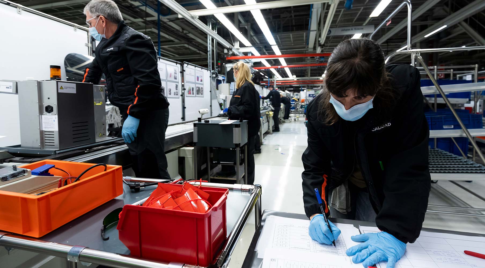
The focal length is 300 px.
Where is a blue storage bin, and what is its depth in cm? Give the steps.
Position in the image: (452, 121)
Edge pixels: (426, 119), (481, 121)
Span in the image = √((481 - 426)² + (121 - 119)²) = 55 px
Physical span ≈ 54.5 cm
Depth = focal length · physical span / span in the image = 300 · 54.5 / 55 = 297.3 cm
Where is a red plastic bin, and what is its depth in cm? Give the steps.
Position in the image: (175, 231)
Edge pixels: (119, 236), (226, 227)
Span in the image = √((226 - 119)² + (236 - 227)²) = 107 px
Physical span ≈ 34.4 cm
Depth = focal length · physical span / span in the image = 300 · 34.4 / 107 = 96.4 cm
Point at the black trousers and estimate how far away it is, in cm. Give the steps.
Position in the image: (150, 146)
Edge pixels: (147, 177), (154, 111)
Span in the image = √((154 - 147)² + (177 - 111)²) = 66 px
Physical span ≈ 48.2 cm
Depth = focal length · physical span / span in the image = 300 · 48.2 / 66 = 219.1 cm
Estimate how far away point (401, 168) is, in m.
1.226
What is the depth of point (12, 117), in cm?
258.8
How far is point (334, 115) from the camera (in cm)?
135.4
